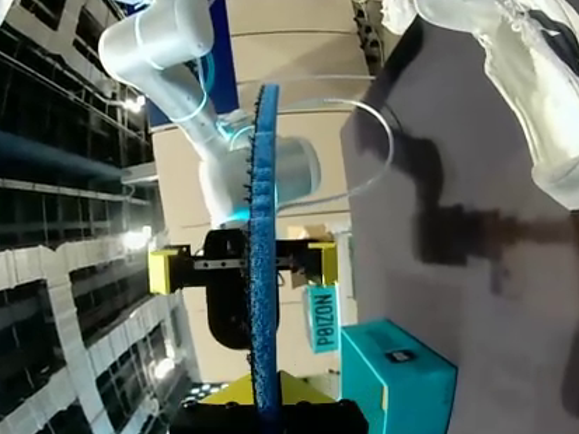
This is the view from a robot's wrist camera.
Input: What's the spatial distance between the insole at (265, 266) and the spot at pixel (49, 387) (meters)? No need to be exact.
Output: 5.9 m
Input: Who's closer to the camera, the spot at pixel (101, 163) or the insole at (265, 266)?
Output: the insole at (265, 266)
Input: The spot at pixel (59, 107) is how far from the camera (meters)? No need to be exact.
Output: 4.6 m
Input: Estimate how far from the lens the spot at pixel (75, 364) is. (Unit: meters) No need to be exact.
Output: 4.0 m
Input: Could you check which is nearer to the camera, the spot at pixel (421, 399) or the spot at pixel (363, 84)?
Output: the spot at pixel (421, 399)
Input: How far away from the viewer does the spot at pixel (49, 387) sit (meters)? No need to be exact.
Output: 3.2 m
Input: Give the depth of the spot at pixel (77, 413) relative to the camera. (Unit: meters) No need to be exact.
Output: 3.6 m
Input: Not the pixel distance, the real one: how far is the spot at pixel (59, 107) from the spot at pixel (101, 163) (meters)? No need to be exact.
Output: 1.8 m
